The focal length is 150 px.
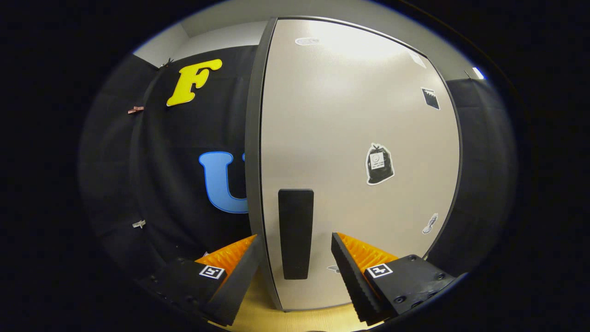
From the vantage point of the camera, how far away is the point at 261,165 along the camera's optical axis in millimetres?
144

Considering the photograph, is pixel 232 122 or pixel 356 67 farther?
pixel 232 122

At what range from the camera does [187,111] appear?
517 millimetres

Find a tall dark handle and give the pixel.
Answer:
(295, 233)

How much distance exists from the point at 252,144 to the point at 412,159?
0.207 m

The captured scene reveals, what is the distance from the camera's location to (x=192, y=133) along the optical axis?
542mm

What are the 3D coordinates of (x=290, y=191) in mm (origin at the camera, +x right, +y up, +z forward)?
(-8, -22, 149)

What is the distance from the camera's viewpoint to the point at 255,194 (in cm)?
14.8

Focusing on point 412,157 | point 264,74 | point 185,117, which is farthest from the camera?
point 185,117

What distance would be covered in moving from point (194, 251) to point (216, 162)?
0.640 metres

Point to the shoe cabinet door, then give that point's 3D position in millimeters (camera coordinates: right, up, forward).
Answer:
[355, 138], at (61, 42, 152)

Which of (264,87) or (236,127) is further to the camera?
(236,127)

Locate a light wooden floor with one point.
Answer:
(295, 318)

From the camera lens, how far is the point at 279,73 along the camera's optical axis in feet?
0.432

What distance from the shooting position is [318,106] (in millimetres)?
143

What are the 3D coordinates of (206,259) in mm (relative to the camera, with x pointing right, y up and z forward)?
(-69, -75, 79)

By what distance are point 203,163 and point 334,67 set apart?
64.5 centimetres

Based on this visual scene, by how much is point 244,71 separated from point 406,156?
0.796 meters

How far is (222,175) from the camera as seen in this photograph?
0.599m

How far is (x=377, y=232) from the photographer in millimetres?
177
